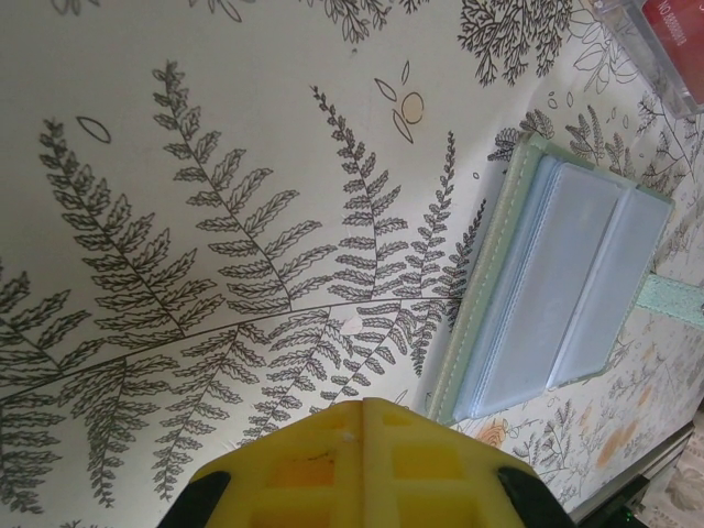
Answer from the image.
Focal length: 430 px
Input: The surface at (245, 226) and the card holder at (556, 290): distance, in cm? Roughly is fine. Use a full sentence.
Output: The surface at (245, 226) and the card holder at (556, 290) sit about 12 cm from each other.
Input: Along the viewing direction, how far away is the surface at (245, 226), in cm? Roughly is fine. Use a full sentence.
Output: The range from the camera to the surface at (245, 226) is 9 cm.
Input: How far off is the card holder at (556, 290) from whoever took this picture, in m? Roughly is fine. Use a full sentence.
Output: From the viewpoint of this photo, the card holder at (556, 290) is 0.16 m away.
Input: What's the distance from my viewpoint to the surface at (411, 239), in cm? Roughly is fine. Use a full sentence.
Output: The surface at (411, 239) sits 12 cm from the camera.
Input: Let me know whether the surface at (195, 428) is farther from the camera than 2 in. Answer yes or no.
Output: Yes
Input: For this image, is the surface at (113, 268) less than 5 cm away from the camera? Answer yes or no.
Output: No
